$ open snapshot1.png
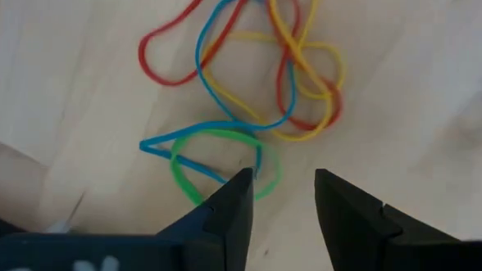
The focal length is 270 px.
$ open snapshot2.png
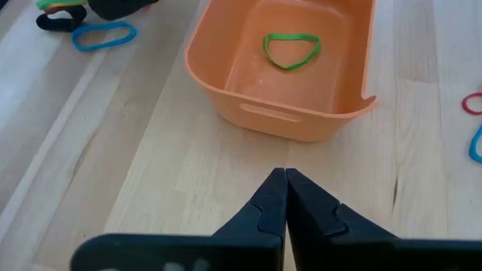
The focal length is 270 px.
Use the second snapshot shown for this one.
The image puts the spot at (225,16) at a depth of 25 cm.
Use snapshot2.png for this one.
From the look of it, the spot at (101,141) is 26 cm from the camera.
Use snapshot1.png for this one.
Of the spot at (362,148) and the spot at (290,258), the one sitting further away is the spot at (290,258).
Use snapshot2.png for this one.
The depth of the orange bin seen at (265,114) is 20 cm.
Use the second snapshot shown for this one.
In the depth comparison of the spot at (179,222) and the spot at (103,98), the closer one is the spot at (179,222).
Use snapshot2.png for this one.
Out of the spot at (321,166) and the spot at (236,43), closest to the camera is the spot at (321,166).
